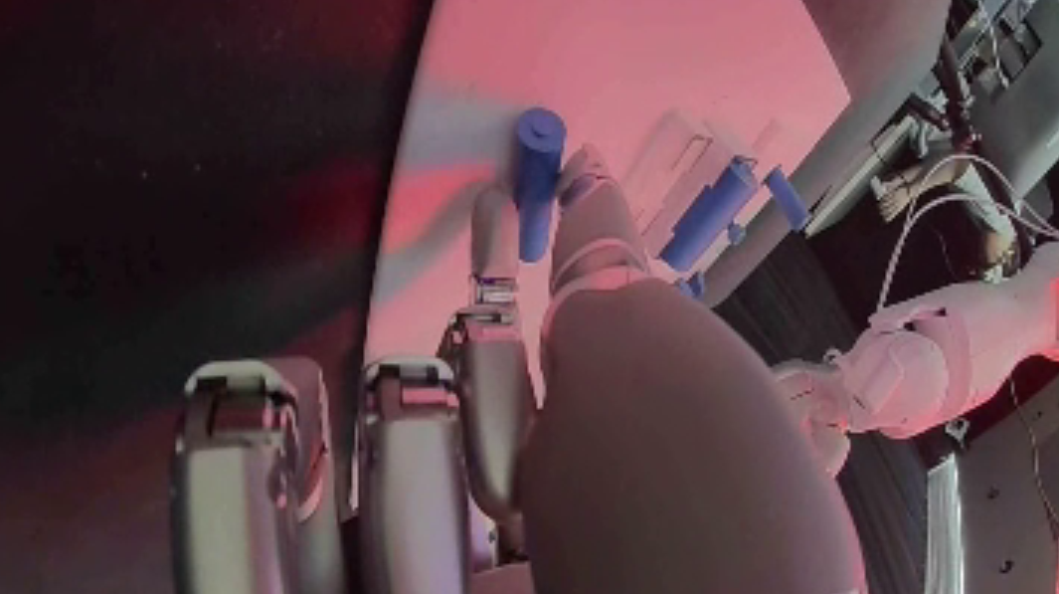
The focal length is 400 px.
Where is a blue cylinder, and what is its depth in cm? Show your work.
Pixel: (735, 189)
Endpoints: (667, 262), (751, 169)
Span in the image = sqrt((751 - 667)^2 + (262 - 169)^2) = 125 px
Actual span ≈ 6.1 cm
Depth = focal length * actual span / span in the image = 400 * 6.1 / 125 = 19.5 cm
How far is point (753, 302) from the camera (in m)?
1.616
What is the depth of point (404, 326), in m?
0.155
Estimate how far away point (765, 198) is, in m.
0.341
